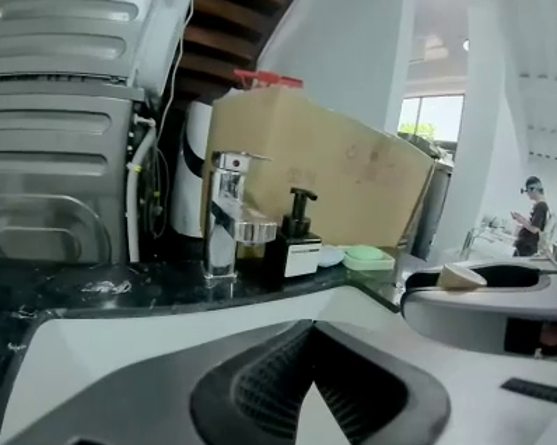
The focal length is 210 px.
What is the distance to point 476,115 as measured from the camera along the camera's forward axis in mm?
898

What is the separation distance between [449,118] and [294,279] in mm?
6003

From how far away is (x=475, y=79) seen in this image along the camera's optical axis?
2.819ft

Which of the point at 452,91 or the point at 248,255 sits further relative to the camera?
the point at 452,91

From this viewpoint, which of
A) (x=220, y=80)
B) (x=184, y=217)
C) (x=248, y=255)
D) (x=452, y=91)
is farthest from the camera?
(x=452, y=91)

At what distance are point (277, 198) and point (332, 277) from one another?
6.55 inches

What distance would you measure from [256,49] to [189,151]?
1.214 m

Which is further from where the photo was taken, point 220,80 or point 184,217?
point 220,80

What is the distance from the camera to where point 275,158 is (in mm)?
329

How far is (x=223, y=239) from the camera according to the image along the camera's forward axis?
0.927 ft

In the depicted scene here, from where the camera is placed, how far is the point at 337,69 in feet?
2.979

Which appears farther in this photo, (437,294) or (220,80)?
(220,80)

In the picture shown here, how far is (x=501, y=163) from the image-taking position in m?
0.920

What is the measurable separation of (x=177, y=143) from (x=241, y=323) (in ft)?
4.597

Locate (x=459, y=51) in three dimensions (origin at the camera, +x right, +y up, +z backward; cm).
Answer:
(379.7, 381.4, -277.3)

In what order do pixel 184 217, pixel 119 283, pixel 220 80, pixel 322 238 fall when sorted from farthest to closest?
pixel 220 80
pixel 184 217
pixel 322 238
pixel 119 283

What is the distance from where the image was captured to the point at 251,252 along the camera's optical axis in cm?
37.0

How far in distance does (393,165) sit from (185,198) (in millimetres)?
1063

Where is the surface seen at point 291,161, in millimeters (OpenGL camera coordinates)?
(20, 100, -339)

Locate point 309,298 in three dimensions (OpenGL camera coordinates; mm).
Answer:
(45, -114, -303)

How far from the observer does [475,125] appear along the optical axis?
91.6 centimetres

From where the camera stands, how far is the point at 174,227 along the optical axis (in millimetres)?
1233

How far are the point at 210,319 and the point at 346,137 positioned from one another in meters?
0.356
